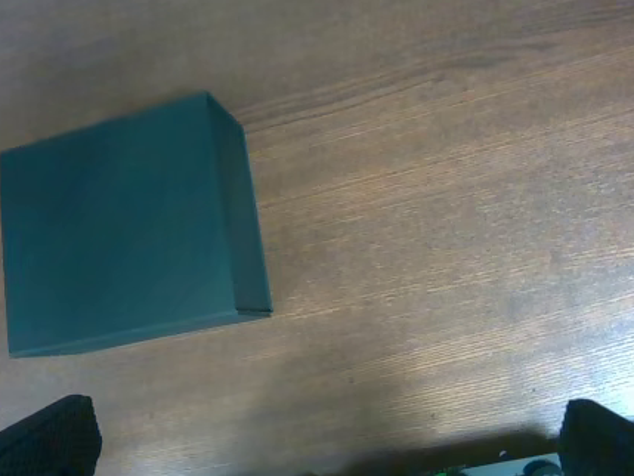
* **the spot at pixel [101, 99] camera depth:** 51.7 centimetres.
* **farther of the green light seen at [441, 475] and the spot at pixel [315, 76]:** The spot at pixel [315, 76].
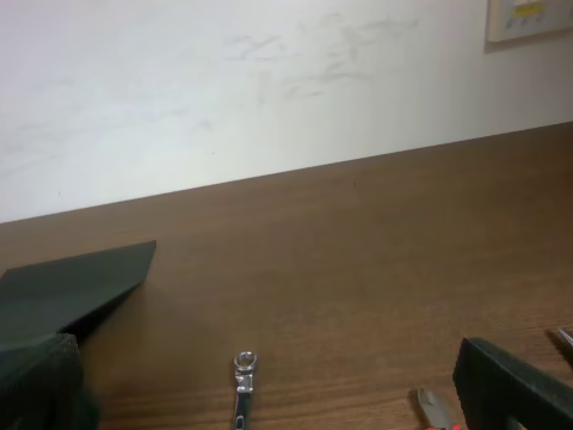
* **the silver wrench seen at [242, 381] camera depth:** 29.3 centimetres.
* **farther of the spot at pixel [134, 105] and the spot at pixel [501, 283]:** The spot at pixel [134, 105].
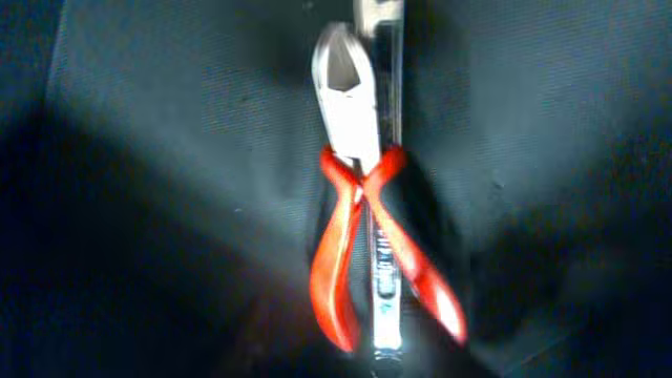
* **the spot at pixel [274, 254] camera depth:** 12.7 centimetres.
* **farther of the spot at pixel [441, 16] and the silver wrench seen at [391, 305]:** The silver wrench seen at [391, 305].
